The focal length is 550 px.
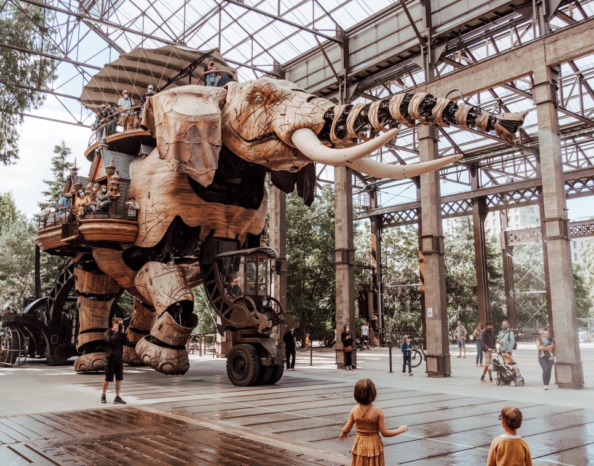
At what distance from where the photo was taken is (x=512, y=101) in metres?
19.8

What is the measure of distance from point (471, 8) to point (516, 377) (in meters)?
8.42

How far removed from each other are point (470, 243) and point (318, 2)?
2647 centimetres

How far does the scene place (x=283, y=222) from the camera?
677 inches

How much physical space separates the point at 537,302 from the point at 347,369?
33.0 meters

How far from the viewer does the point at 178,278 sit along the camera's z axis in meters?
9.88

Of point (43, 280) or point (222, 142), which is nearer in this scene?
point (222, 142)

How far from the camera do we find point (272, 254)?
10812mm

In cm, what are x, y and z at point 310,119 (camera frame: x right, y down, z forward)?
(19, -167, 809)

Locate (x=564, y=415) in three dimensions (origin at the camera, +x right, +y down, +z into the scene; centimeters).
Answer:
(351, 241, 722)

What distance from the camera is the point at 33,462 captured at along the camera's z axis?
178 inches

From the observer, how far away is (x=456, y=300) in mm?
36750

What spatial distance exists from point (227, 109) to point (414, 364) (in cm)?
1116

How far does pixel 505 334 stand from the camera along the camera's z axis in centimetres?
1166

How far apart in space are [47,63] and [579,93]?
1786cm

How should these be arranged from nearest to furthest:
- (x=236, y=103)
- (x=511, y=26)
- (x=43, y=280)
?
(x=236, y=103) → (x=511, y=26) → (x=43, y=280)

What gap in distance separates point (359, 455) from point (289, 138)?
18.8 ft

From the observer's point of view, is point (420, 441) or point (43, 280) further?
point (43, 280)

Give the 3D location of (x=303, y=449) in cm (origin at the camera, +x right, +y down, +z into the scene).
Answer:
(6, 204, 516)

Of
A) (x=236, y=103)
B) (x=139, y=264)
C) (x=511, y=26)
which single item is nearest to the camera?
(x=236, y=103)

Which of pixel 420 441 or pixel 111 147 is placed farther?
pixel 111 147

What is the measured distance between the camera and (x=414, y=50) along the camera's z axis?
47.6 ft

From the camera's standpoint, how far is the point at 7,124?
60.8 ft
